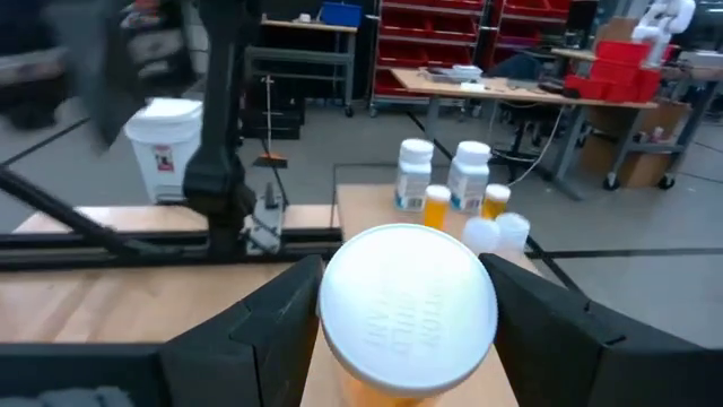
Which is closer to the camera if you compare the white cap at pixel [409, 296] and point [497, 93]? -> the white cap at pixel [409, 296]
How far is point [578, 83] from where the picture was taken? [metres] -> 2.478 m
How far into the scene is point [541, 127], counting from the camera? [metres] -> 3.167 m
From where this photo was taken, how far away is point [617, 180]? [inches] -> 121.0 in
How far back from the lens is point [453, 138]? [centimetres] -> 381.8 cm
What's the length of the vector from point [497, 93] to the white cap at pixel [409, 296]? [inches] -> 100.7 in
